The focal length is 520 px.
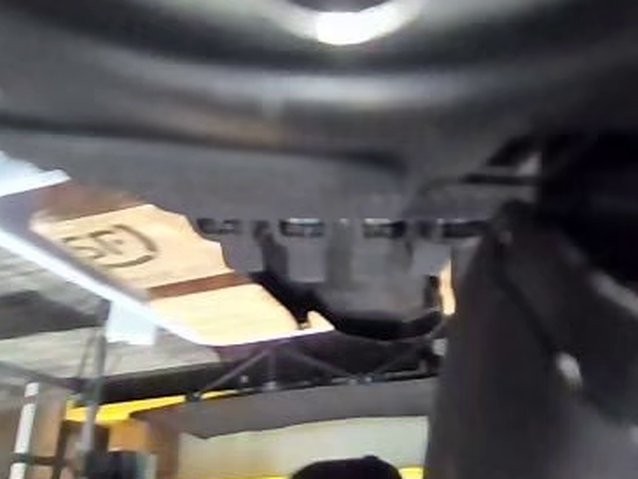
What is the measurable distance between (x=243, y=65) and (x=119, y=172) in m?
0.025

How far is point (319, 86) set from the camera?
0.163ft

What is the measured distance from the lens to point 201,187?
0.231ft

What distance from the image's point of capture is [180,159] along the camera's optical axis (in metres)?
0.061

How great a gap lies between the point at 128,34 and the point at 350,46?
1.9 cm

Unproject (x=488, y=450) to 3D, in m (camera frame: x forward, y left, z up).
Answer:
(0.050, -0.017, -0.021)

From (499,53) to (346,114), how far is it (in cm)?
1.4

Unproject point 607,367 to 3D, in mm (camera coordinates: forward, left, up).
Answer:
(42, -24, -11)

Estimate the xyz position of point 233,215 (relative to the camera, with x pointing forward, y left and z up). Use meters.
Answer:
(0.084, 0.013, 0.004)

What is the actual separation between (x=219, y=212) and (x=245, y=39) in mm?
38

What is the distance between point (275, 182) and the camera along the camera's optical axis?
6.7 centimetres

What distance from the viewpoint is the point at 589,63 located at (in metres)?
0.047

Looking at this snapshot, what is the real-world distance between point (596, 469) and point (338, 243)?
6.5 cm

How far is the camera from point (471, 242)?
0.299 feet

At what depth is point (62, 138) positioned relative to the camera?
58mm

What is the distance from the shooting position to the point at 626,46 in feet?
0.150

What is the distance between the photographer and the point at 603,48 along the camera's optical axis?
0.150 ft

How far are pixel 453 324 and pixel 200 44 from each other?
3.9 centimetres
